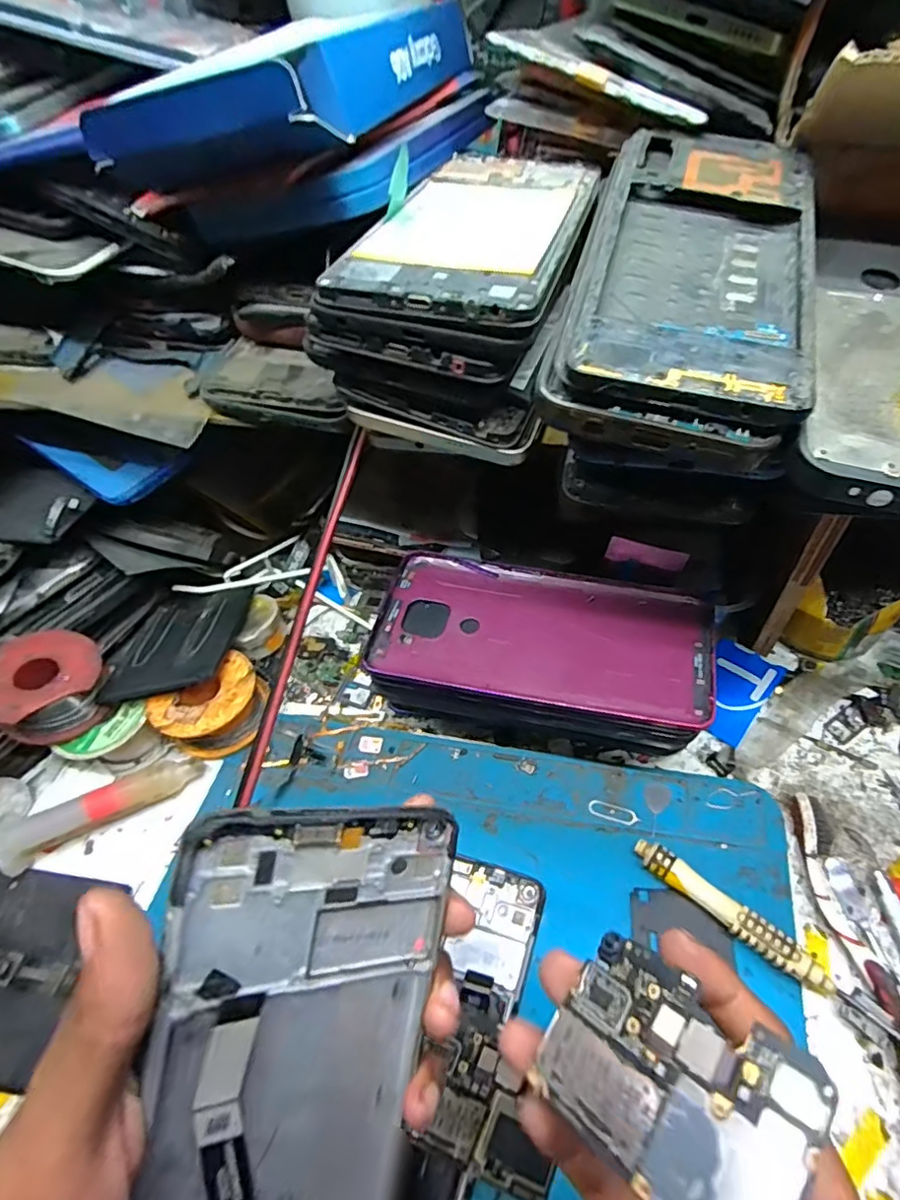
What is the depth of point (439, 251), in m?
0.21
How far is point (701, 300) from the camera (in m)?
0.19
